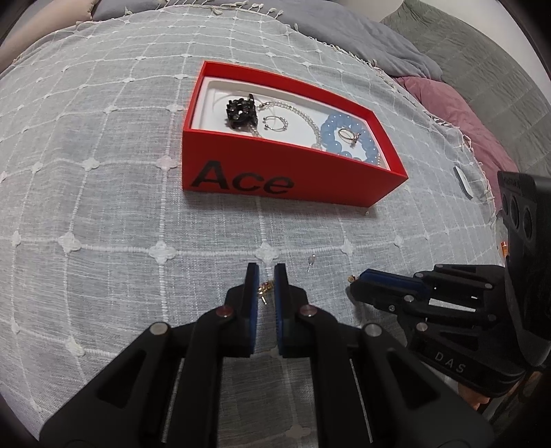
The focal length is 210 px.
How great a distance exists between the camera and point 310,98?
177mm

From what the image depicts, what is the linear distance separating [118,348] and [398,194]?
310mm

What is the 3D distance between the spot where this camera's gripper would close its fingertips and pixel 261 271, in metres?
0.009

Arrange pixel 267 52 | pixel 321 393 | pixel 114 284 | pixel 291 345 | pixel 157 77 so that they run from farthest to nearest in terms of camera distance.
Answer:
1. pixel 267 52
2. pixel 157 77
3. pixel 114 284
4. pixel 291 345
5. pixel 321 393

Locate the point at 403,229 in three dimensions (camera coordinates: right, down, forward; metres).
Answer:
(0.154, 0.014, 0.204)

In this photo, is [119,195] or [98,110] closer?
[119,195]

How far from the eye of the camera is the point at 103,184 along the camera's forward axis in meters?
0.12

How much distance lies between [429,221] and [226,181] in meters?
0.27

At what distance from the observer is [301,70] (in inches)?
11.97

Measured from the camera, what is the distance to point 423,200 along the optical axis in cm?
24.8

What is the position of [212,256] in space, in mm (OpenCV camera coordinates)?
(-35, 25, 133)

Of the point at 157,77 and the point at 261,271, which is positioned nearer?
the point at 261,271

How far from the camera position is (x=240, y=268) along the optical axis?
135mm

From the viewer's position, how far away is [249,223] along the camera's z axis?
15.2 cm

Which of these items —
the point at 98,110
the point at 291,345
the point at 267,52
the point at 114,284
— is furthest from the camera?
the point at 267,52

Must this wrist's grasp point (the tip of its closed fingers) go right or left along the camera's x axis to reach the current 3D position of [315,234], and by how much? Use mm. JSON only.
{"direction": "right", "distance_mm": 39}

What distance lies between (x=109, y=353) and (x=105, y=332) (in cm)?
1.4

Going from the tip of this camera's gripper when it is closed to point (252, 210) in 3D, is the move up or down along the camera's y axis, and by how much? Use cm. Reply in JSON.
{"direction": "up", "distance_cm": 4.0}

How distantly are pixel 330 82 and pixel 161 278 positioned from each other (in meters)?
0.39

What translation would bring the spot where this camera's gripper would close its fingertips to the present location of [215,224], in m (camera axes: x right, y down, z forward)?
(-0.035, -0.030, 0.012)

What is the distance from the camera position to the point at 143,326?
98 mm

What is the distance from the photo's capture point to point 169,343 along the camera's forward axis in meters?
0.06

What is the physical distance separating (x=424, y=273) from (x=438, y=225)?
17.6 centimetres

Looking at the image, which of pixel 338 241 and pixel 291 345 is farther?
pixel 338 241

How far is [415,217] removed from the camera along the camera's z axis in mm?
222

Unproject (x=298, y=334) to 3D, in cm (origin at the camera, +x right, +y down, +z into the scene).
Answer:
(1.2, 4.4, 7.0)

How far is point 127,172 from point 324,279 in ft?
0.56
